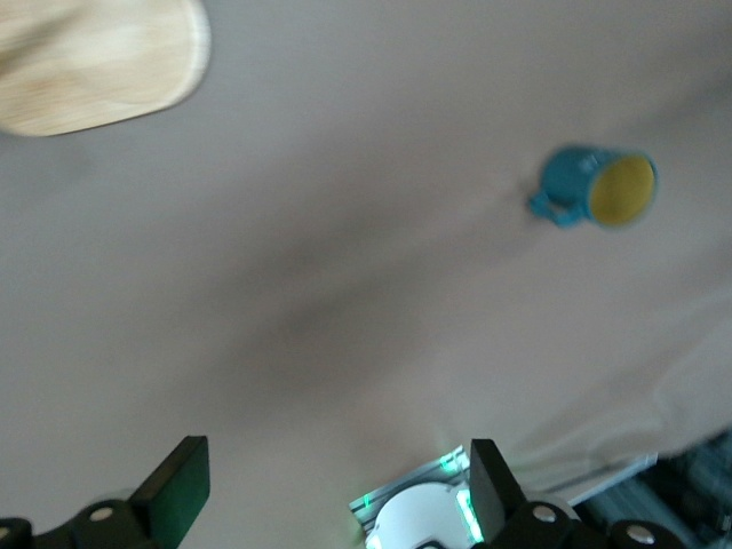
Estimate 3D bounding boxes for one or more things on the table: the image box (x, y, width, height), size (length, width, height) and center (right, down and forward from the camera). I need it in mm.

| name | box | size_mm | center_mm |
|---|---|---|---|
| blue mug | [528, 146, 130, 82] | [87, 82, 95] | [248, -99, 488] |

